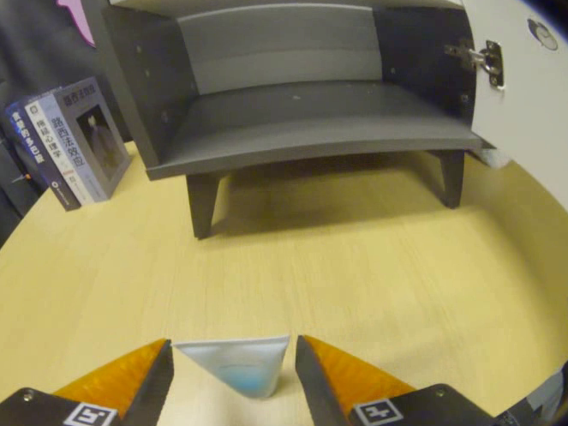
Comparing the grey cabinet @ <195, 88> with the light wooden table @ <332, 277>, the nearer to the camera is the light wooden table.
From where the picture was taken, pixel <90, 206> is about 40.5 cm away.
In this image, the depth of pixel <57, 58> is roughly 39.2 cm.
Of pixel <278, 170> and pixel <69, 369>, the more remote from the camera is pixel <278, 170>.
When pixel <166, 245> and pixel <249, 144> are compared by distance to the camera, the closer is pixel <249, 144>.
